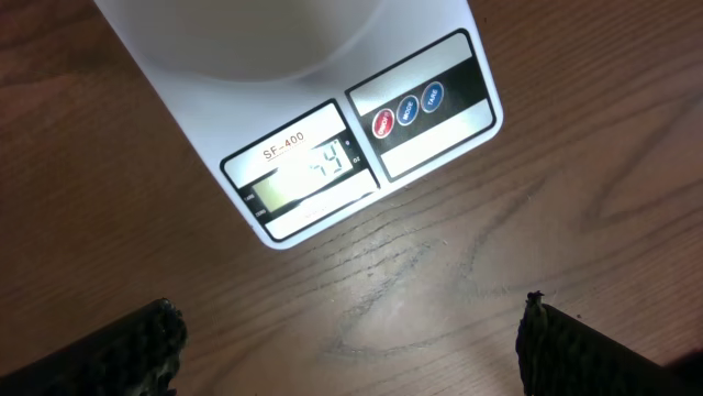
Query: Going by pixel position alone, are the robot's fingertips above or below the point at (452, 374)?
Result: above
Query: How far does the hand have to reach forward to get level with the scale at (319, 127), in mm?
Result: approx. 107 mm
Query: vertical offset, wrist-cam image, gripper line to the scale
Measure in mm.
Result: up by 25 mm
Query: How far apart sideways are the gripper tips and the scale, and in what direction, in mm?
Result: left by 17 mm
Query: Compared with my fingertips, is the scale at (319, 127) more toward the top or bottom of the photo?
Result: top
